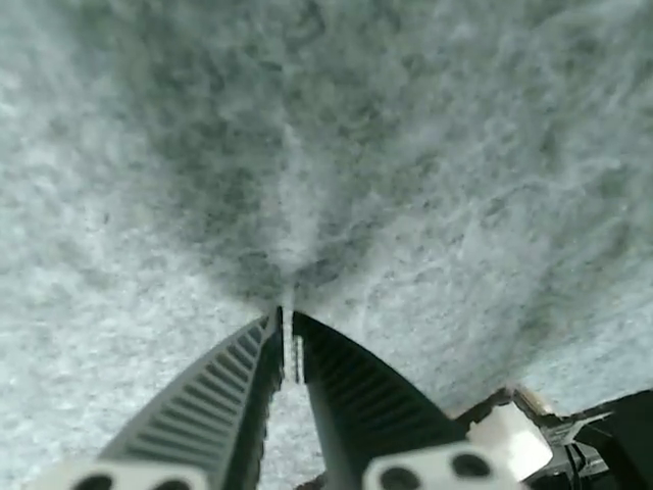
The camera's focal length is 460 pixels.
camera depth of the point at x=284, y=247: 0.12 m
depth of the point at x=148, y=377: 0.16 m
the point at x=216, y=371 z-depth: 0.10 m
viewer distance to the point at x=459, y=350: 0.19 m
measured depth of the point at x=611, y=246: 0.15 m
